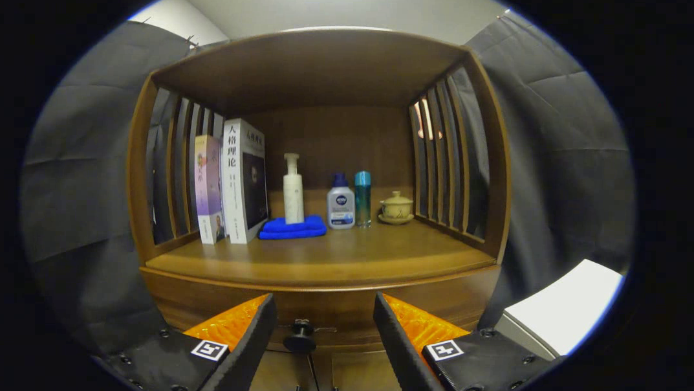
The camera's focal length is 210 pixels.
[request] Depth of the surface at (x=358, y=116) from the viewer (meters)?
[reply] 0.551 m
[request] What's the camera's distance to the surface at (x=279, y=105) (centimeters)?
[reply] 50.3 cm
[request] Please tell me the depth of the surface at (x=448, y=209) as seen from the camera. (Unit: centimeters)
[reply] 37.8 cm
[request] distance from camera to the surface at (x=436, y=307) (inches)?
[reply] 8.4 in
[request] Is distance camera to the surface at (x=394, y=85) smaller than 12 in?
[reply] no
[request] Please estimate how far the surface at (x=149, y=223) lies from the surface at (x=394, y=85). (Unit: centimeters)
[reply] 56.4 cm
